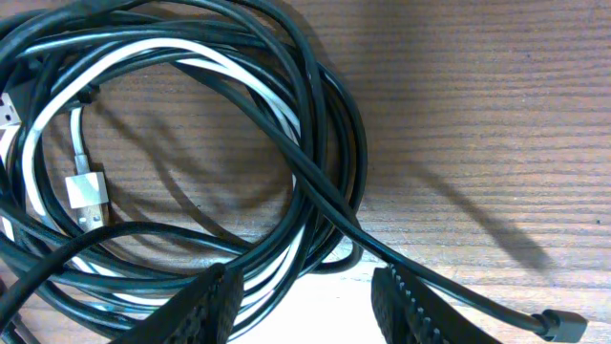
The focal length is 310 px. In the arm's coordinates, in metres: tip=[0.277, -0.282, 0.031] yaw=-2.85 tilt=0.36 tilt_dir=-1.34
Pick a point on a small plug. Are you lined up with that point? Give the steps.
Small plug: pixel (559, 324)
Going straight down, the gripper lands at: (303, 251)
Offset right in the image ~ 0.107 m
Offset up in the image ~ -0.031 m
Image right, in the arm's axes = (cos(yaw), sin(yaw)) = (cos(-2.85), sin(-2.85)) = (-0.958, -0.287)
Image up, in the arm's axes = (-sin(yaw), cos(yaw)) = (0.287, -0.958)
Move = offset right * image right + offset up * image up = 0.107 * (-0.958, -0.287) + (-0.031) * (0.287, -0.958) = (-0.111, -0.001) m
Goal = tip + move = (0.277, -0.282) + (-0.111, -0.001) = (0.166, -0.283) m
Length of the move = sqrt((-0.111)**2 + (-0.001)**2) = 0.111 m
Lined up (within 0.02 m)? 0.111 >= 0.02, so no
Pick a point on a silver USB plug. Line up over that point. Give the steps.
Silver USB plug: pixel (86, 191)
Going straight down, the gripper lands at: (303, 251)
Offset right in the image ~ -0.091 m
Offset up in the image ~ 0.022 m
Image right, in the arm's axes = (cos(yaw), sin(yaw)) = (cos(-2.85), sin(-2.85)) = (-0.958, -0.287)
Image up, in the arm's axes = (-sin(yaw), cos(yaw)) = (0.287, -0.958)
Move = offset right * image right + offset up * image up = -0.091 * (-0.958, -0.287) + 0.022 * (0.287, -0.958) = (0.093, 0.005) m
Goal = tip + move = (0.277, -0.282) + (0.093, 0.005) = (0.370, -0.277) m
Length of the move = sqrt(0.093**2 + 0.005**2) = 0.093 m
Already lined up (within 0.02 m)? 0.093 >= 0.02, so no
